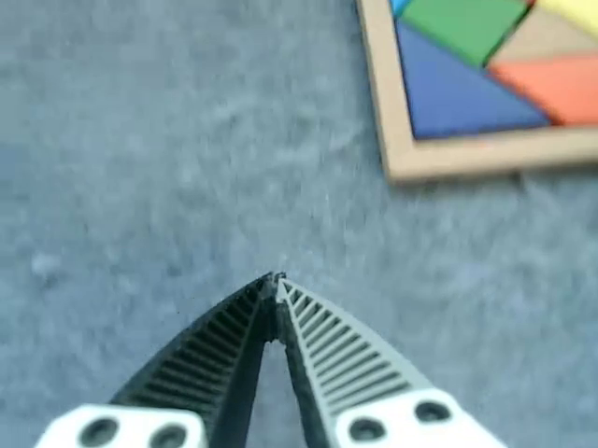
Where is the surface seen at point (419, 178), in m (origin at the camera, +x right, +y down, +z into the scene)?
(0.040, -0.016, 0.142)

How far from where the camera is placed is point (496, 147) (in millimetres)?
142

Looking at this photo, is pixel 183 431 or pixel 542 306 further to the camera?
pixel 542 306

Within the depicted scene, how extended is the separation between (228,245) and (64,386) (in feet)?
0.228

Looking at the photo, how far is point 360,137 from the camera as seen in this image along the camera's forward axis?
0.151 m

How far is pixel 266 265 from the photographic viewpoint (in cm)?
14.3

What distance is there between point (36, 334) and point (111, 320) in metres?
0.025

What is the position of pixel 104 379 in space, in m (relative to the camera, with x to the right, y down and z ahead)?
(-0.063, 0.050, 0.137)

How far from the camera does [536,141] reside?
0.463 ft

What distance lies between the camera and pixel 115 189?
0.150 meters

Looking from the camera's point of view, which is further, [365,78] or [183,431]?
[365,78]

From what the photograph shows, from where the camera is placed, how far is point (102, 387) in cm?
13.7

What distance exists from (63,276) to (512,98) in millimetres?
164

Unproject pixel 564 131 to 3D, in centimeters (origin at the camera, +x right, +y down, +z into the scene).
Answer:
(8.9, -3.2, 14.1)

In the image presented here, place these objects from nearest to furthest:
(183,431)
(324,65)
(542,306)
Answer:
(183,431), (542,306), (324,65)

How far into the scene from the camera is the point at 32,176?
15.2 centimetres

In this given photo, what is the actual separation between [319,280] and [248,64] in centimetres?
8.5

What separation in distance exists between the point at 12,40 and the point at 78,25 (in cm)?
2.7

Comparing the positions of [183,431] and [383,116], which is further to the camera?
[383,116]

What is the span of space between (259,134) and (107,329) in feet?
0.275

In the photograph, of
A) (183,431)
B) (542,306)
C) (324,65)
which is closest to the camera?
(183,431)

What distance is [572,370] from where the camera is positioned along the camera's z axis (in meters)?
0.133

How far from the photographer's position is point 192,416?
2.92 inches
